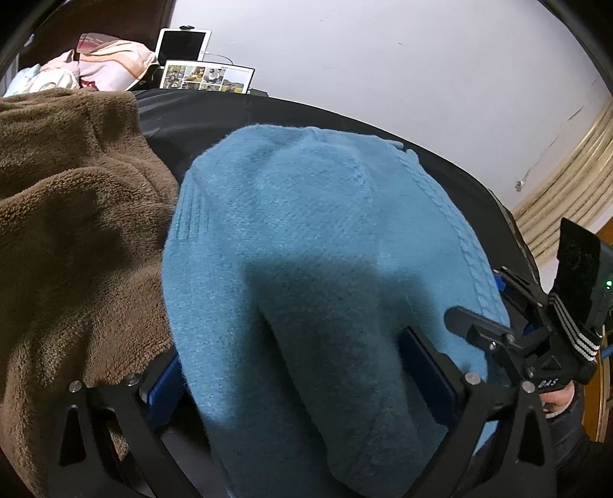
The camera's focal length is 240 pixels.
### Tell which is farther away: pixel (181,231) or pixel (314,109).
pixel (314,109)

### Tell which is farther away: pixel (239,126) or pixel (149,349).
pixel (239,126)

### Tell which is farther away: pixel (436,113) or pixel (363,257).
pixel (436,113)

